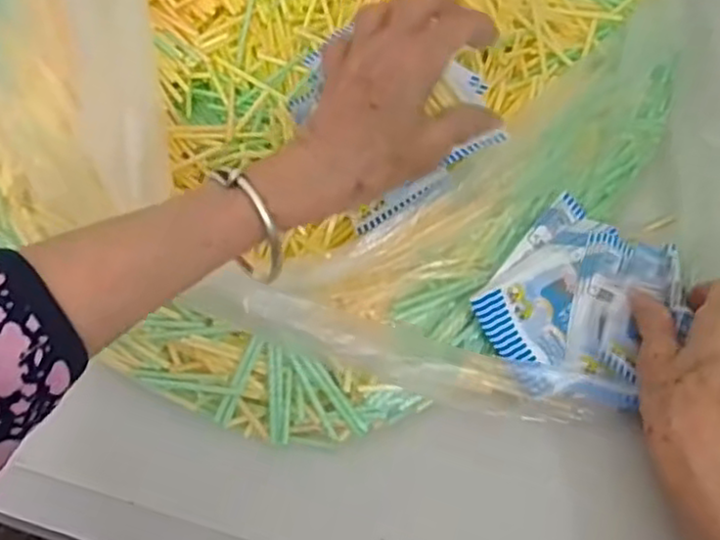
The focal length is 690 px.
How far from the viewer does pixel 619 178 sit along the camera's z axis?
455 mm

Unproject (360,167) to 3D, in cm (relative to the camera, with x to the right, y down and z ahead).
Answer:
(0.0, -4.5, 29.6)

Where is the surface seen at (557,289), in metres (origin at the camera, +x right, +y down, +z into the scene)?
(0.119, 0.011, 0.420)

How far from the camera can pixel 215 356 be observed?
39.3 cm

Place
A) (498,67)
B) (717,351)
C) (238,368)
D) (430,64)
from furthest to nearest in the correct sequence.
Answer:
(498,67) → (238,368) → (717,351) → (430,64)

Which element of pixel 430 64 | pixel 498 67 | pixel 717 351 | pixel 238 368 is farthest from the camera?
pixel 498 67

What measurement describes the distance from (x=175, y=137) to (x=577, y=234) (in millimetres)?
266

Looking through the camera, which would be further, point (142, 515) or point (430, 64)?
point (142, 515)

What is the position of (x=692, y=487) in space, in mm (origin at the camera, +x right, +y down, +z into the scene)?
(156, 102, 332)

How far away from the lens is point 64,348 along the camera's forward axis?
0.888ft

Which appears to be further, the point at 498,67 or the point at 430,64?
the point at 498,67

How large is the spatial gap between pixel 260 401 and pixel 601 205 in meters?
0.251

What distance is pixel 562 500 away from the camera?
0.372 m

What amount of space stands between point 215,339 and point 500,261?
17.5 cm

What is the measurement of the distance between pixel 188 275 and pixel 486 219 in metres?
0.200

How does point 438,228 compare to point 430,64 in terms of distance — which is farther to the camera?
point 438,228

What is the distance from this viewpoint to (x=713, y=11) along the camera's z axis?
499 mm

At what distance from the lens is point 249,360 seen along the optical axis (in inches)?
15.46

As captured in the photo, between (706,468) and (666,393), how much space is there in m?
0.038

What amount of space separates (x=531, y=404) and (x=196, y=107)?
0.296m

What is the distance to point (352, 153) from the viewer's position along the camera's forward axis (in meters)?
0.294

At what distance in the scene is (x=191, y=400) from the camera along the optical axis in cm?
40.4

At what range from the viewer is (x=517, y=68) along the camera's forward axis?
0.464 metres
